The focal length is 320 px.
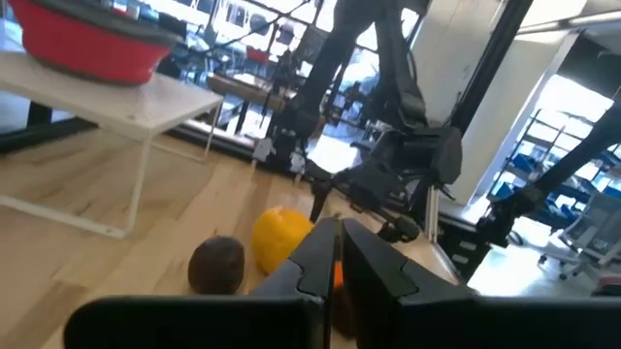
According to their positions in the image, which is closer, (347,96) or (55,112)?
(55,112)

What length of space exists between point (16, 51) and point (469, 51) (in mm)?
4282

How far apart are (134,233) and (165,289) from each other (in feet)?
0.320

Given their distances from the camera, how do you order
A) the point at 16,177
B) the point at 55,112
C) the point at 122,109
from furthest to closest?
the point at 55,112 > the point at 16,177 > the point at 122,109

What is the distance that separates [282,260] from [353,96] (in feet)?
8.095

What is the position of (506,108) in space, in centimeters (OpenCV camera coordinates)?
(232.1, -83.4, 372.7)

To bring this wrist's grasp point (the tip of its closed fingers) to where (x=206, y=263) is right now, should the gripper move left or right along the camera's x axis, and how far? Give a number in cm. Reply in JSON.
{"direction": "left", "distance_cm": 11.2}

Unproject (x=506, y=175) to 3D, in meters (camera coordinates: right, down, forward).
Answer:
(2.478, -0.025, 4.004)

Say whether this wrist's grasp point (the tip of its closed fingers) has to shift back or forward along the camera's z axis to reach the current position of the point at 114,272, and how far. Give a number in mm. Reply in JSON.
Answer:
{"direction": "forward", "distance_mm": 196}

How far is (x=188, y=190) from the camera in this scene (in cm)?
50.8

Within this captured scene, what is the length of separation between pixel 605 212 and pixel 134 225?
4.551m

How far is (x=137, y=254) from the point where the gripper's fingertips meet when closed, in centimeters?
31.0

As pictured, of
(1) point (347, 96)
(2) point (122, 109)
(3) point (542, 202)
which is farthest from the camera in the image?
(1) point (347, 96)

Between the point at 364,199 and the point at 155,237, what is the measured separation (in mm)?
274

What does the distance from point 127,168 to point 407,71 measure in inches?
18.55

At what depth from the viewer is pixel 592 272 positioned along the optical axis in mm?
3330

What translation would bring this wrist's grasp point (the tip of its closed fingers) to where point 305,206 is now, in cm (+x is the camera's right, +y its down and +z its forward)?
(-2.5, 3.6, 51.3)

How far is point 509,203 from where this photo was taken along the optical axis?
79.1 cm

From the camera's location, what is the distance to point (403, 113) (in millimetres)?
458

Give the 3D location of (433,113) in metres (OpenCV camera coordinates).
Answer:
(1.530, -0.812, 3.979)

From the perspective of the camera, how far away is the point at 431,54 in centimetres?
381.6

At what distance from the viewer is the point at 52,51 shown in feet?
1.152

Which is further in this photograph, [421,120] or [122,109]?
[421,120]

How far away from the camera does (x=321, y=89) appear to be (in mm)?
665

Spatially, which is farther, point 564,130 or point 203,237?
point 564,130

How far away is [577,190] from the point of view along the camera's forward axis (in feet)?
12.025

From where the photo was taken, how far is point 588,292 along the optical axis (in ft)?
10.553
